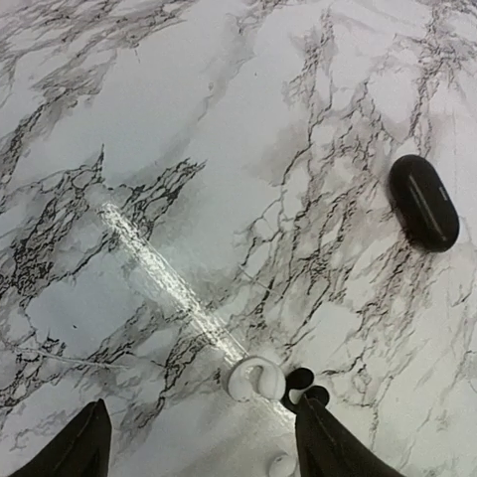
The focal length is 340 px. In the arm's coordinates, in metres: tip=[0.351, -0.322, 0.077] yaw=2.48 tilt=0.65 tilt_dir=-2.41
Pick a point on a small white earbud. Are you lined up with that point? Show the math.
Small white earbud: at (271, 385)
Where the gripper would land, going straight down: (185, 379)
Offset right in the picture ≈ 0.044 m
Offset up in the picture ≈ -0.005 m
Picture right, in the arm's axes = (cos(yaw), sin(yaw)) = (cos(2.48), sin(2.48)) = (-0.789, 0.614)
Picture up, in the arm's axes = (-sin(yaw), cos(yaw)) = (-0.614, -0.789)
Move = offset right · picture right + offset up · picture up = 0.044 · (-0.789, 0.614) + (-0.005) · (-0.614, -0.789) = (-0.032, 0.031) m
Target = tip + move = (0.351, -0.322) + (-0.032, 0.031) = (0.319, -0.291) m
Distance to move = √((-0.032)² + 0.031²) = 0.045 m
Lined up (within 0.02 m)? 0.045 ≥ 0.02, so no
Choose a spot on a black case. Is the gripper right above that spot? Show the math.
Black case: at (424, 204)
Where the gripper would land, going straight down: (185, 379)
Offset right in the picture ≈ 0.145 m
Offset up in the picture ≈ 0.091 m
Picture right, in the arm's axes = (cos(yaw), sin(yaw)) = (cos(2.48), sin(2.48)) = (-0.789, 0.614)
Picture up, in the arm's axes = (-sin(yaw), cos(yaw)) = (-0.614, -0.789)
Move = offset right · picture right + offset up · picture up = 0.145 · (-0.789, 0.614) + 0.091 · (-0.614, -0.789) = (-0.170, 0.017) m
Target = tip + move = (0.351, -0.322) + (-0.170, 0.017) = (0.181, -0.305) m
Distance to move = √((-0.170)² + 0.017²) = 0.171 m
Lined up (within 0.02 m)? 0.171 ≥ 0.02, so no
